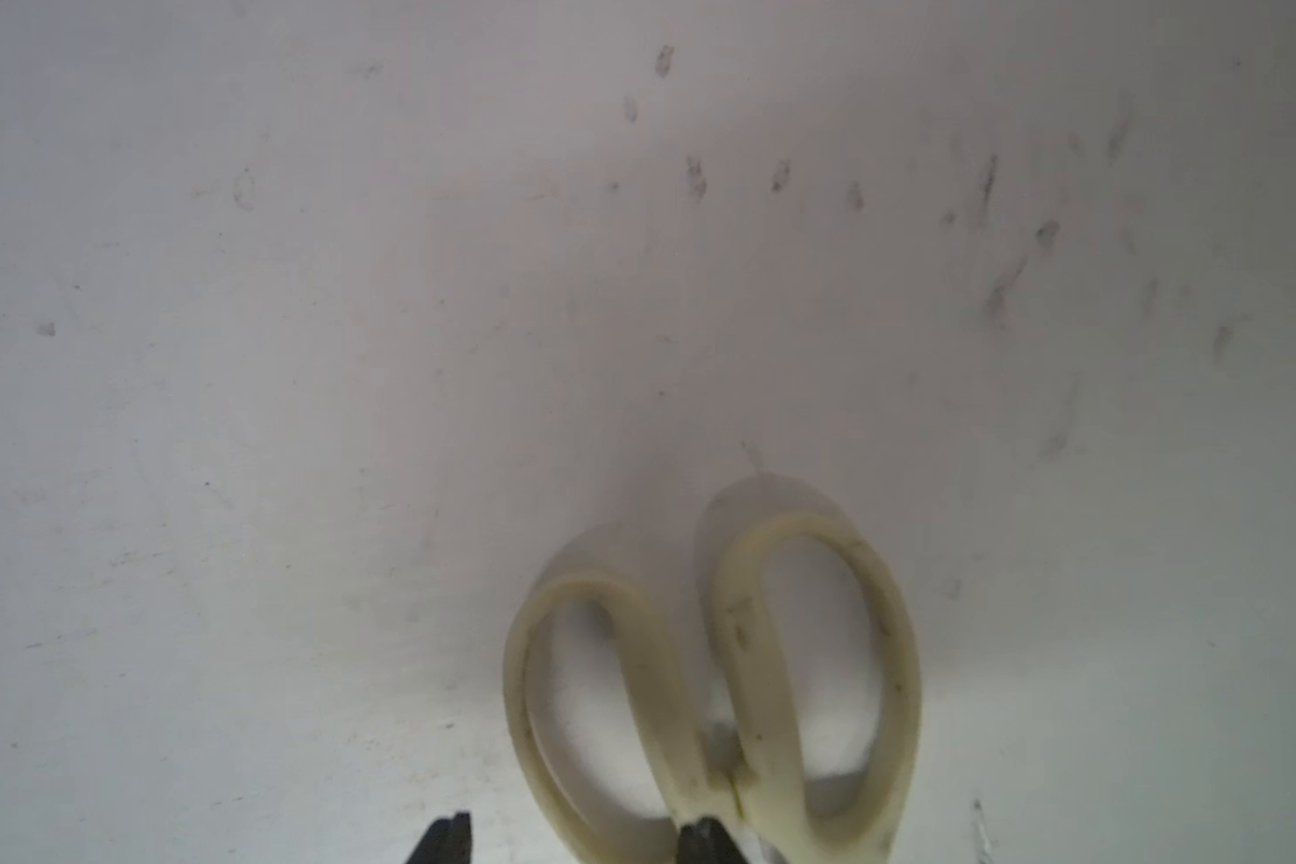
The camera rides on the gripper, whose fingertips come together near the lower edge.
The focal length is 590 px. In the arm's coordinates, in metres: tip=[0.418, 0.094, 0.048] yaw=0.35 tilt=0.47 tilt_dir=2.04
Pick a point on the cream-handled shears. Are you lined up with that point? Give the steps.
Cream-handled shears: at (766, 693)
Going straight down, the gripper lands at: (576, 765)
Offset right in the picture: about 0.038 m
Offset up in the picture: about 0.018 m
Picture right, in the arm's axes = (cos(yaw), sin(yaw)) = (cos(0.35), sin(0.35)) = (0.939, 0.343)
Picture up, in the arm's axes = (-sin(yaw), cos(yaw)) = (-0.343, 0.939)
Move = offset right * picture right + offset up * picture up = 0.038 * (0.939, 0.343) + 0.018 * (-0.343, 0.939) = (0.030, 0.030) m
Goal = tip + move = (0.418, 0.094) + (0.030, 0.030) = (0.448, 0.124) m
Distance to move = sqrt(0.030^2 + 0.030^2) = 0.042 m
Lined up (within 0.02 m)? 0.042 >= 0.02, so no
